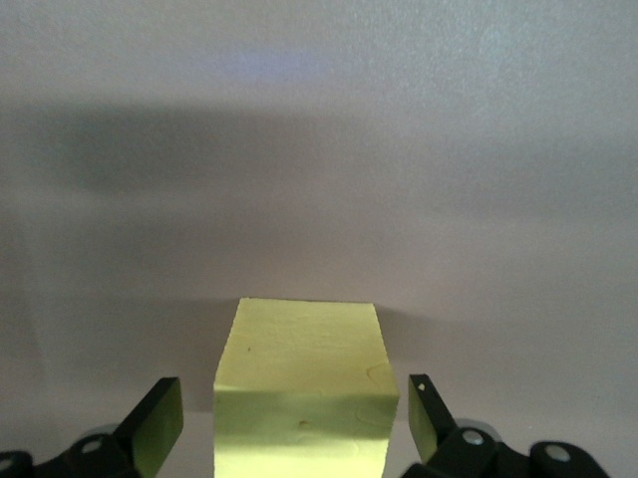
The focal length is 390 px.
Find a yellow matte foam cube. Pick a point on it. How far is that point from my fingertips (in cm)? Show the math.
Where the fingertips would meet: pixel (296, 380), depth ≈ 16.4 cm
Yellow matte foam cube: pixel (306, 393), depth ≈ 12.8 cm
Forward = object depth - fingertip depth = 12.8 - 16.4 = -3.6 cm
Right of the fingertips ≈ 0.6 cm
Down from the fingertips ≈ -0.9 cm
Total distance = sqrt(forward^2 + right^2 + down^2) = sqrt((-3.6)^2 + 0.6^2 + (-0.9)^2) = 3.8 cm
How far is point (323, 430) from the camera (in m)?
0.133
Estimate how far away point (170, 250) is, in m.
0.169
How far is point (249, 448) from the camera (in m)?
0.135
